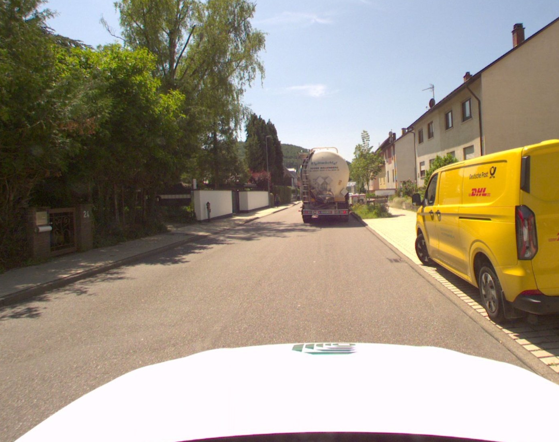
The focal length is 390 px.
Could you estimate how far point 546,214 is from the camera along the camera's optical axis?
11.4 feet

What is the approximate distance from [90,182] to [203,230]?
6.56 metres

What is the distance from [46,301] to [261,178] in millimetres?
39650

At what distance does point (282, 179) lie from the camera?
2471 inches

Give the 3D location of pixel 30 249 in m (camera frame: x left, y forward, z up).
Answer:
(5.59, 9.61, -0.61)

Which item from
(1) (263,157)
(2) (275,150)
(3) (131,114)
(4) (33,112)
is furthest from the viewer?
(2) (275,150)

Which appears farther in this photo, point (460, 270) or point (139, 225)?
point (139, 225)

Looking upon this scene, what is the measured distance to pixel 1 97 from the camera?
8.07m

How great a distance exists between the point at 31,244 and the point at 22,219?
60 cm

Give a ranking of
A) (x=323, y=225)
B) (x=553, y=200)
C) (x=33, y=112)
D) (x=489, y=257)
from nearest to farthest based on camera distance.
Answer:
(x=553, y=200) → (x=489, y=257) → (x=33, y=112) → (x=323, y=225)

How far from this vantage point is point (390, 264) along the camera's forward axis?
26.9ft

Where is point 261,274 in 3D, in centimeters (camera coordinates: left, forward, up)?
(29, 770, -100)

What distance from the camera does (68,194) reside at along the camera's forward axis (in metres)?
11.4

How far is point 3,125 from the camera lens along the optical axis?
8834 mm

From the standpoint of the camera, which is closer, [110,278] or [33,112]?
[110,278]

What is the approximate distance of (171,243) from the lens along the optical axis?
12.8 meters

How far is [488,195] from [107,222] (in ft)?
38.4

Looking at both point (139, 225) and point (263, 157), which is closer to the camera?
point (139, 225)

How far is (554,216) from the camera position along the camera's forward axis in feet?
11.3

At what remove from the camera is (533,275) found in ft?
11.6

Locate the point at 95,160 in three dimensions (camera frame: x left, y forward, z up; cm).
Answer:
(496, 1118, 165)

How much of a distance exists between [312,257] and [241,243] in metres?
4.03

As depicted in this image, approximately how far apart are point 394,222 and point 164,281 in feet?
42.2
